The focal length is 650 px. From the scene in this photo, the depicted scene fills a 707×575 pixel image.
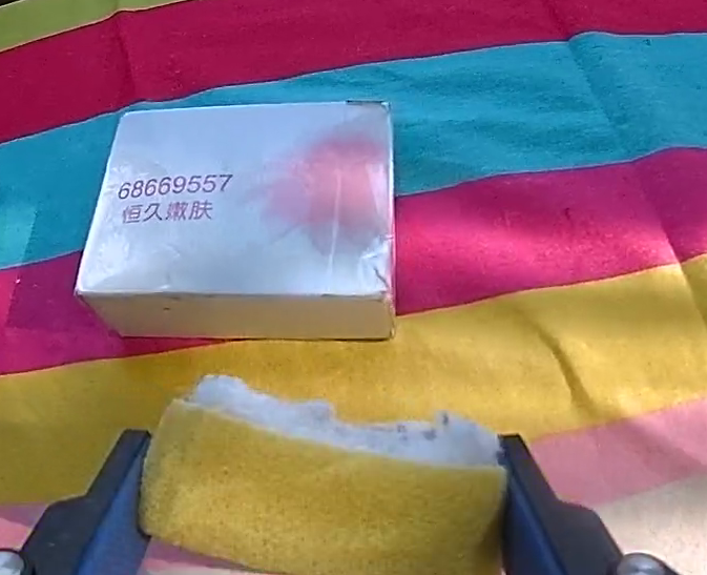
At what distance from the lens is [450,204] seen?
0.685 ft

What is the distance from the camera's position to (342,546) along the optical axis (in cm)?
9.3

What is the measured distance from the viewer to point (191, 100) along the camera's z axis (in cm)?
23.9

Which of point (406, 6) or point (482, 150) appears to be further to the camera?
point (406, 6)

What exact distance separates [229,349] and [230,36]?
0.140 meters

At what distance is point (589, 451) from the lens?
0.561ft

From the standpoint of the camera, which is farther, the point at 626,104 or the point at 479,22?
the point at 479,22

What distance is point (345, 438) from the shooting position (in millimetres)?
101

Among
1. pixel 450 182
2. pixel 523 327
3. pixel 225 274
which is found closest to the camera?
pixel 225 274

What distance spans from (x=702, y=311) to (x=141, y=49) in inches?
9.50

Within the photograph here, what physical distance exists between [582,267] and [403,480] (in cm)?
12.4

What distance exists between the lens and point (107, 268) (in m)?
0.168

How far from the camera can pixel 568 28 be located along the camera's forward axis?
0.244 meters

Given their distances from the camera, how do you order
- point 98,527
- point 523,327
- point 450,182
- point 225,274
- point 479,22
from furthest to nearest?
1. point 479,22
2. point 450,182
3. point 523,327
4. point 225,274
5. point 98,527

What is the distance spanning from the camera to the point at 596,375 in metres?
0.180

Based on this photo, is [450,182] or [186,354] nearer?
[186,354]

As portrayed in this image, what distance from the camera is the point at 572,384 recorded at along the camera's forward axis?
0.180m

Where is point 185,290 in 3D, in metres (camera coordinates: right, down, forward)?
(-0.043, 0.001, 0.163)

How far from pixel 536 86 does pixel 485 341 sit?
0.346 feet

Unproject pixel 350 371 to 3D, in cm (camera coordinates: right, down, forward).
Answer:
(-0.1, 2.4, 18.7)

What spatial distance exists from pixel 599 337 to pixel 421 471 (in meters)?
0.109

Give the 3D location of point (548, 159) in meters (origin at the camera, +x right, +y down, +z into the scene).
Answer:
(0.068, -0.044, 0.215)

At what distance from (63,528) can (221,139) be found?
128 mm
